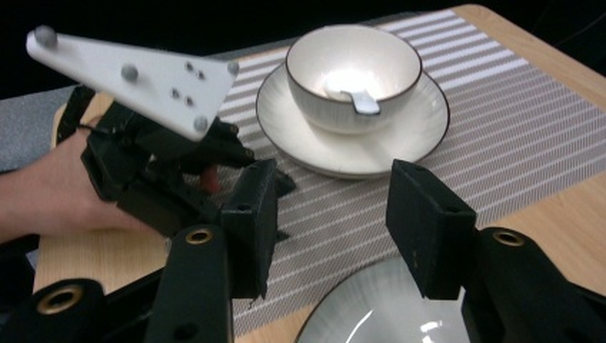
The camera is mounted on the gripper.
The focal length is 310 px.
1. i need the depth for the white spoon seen at 353,97
[1] 143 millimetres
[2] 223 millimetres
2
2. What's the distance to the spot at 45,100 from the camera position?
[1] 450 millimetres
[2] 775 millimetres
[3] 1333 millimetres
3
3. If I'm looking through this camera, how far away is the spot at 300,50?
[1] 90 millimetres
[2] 51 millimetres
[3] 287 millimetres
[4] 161 millimetres
3
4. distance camera the spot at 62,56
[1] 57 millimetres
[2] 115 millimetres
2
5. From the camera, how far is the spot at 392,107?
[1] 158 millimetres
[2] 104 millimetres
[3] 68 millimetres
[4] 241 millimetres
4
6. Report the point-to-point distance between the spot at 62,56 and the white spoon seen at 353,97.
[1] 166 millimetres
[2] 101 millimetres
[3] 61 millimetres
[4] 274 millimetres
1
7. How far into the scene is the spot at 329,79, counting from the camera?
[1] 309 millimetres
[2] 667 millimetres
1
